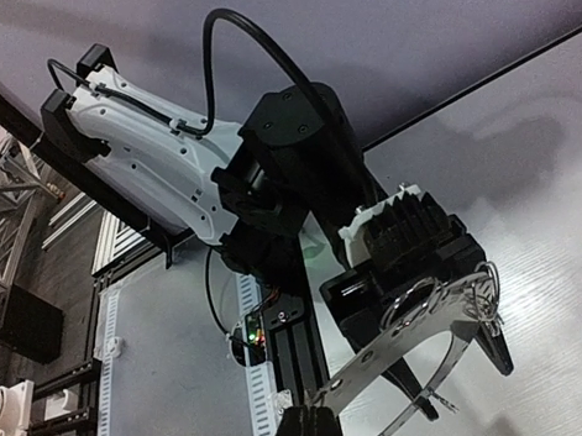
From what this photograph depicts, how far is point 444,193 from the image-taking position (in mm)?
580

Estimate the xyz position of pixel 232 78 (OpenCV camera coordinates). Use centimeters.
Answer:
(-9.4, -22.1, 64.4)

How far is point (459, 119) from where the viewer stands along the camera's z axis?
64.0 centimetres

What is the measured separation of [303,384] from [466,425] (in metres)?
0.225

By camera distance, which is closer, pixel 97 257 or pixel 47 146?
pixel 47 146

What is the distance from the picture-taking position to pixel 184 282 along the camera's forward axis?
2.609 feet

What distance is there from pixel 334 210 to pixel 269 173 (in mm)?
52

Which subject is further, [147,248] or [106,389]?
[147,248]

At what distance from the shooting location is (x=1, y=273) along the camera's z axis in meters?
3.215

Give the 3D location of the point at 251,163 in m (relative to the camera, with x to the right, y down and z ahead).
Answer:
(-0.034, -0.046, 0.357)

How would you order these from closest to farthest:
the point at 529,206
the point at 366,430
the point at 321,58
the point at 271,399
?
the point at 366,430 → the point at 529,206 → the point at 271,399 → the point at 321,58

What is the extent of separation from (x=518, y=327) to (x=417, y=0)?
0.494 meters

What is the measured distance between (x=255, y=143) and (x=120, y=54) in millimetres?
438

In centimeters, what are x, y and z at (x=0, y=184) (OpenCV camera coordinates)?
(-300.8, -32.5, 366.9)

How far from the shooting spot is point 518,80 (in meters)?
0.610

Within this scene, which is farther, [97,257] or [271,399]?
[97,257]

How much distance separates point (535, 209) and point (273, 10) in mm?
460

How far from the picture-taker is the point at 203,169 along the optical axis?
358mm

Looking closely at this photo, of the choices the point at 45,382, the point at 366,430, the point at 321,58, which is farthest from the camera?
the point at 45,382

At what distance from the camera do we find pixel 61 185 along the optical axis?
3.874 meters

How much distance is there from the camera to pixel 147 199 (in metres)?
0.794

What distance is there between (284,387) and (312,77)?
1.554 feet

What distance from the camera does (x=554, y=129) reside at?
1.721 ft
